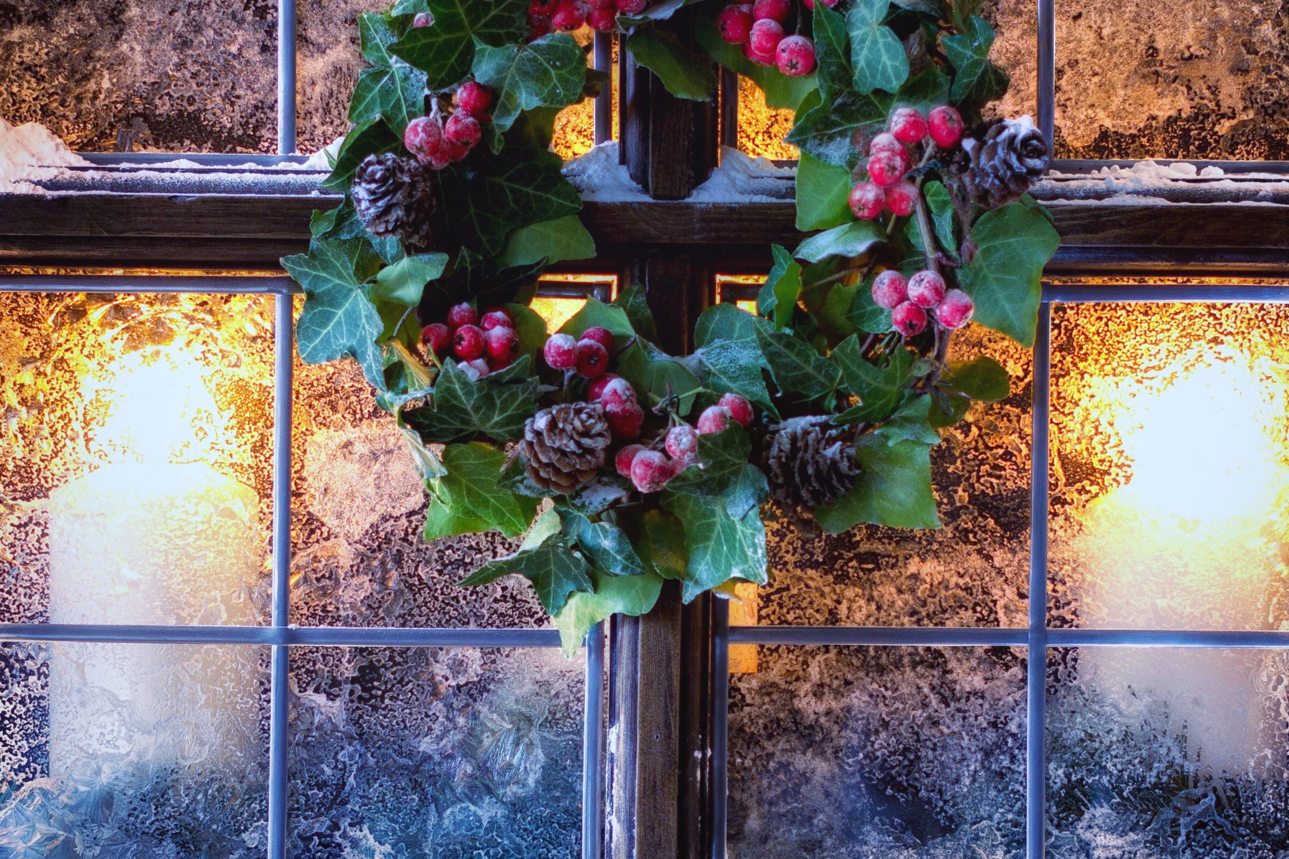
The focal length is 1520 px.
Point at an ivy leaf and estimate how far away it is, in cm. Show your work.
Location: (1010, 267)
Endpoints: (1001, 334), (1025, 195)
Span in the image = √((1025 − 1001)² + (334 − 195)²) = 141 px
Real span ≈ 4.9 cm
Depth = focal length × real span / span in the image = 1520 × 4.9 / 141 = 52.8 cm
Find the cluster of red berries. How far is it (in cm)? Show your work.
Location: (680, 444)
Endpoints: (619, 475), (749, 401)
Span in the image = √((749 − 619)² + (475 − 401)²) = 150 px
Real span ≈ 5.2 cm
Depth = focal length × real span / span in the image = 1520 × 5.2 / 150 = 52.7 cm
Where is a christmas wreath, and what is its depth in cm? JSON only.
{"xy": [507, 205], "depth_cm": 55.6}
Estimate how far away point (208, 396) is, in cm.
61.0
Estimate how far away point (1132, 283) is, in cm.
60.8
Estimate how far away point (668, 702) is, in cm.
57.9
